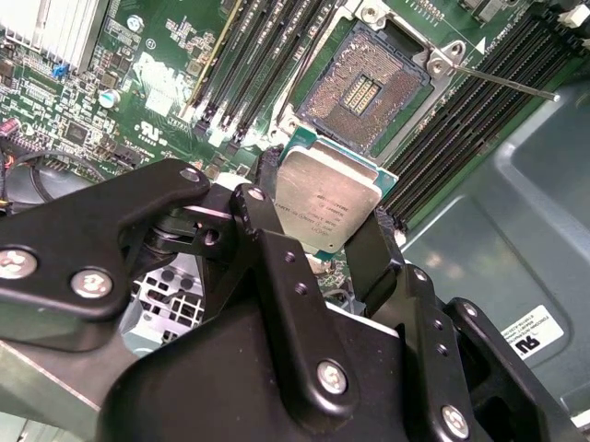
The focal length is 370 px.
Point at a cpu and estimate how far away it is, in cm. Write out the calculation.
Pixel: (327, 195)
Opposite edges: (278, 167), (365, 219)
Size in the image = √((365 − 278)² + (219 − 167)²) = 101 px
Actual size ≈ 4.3 cm
Depth = focal length × actual size ÷ size in the image = 370 × 4.3 ÷ 101 = 15.8 cm
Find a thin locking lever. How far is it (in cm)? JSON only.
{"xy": [504, 81], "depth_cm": 15.6}
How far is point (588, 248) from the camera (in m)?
0.153
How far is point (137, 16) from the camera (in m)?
0.186
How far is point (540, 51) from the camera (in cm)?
19.1
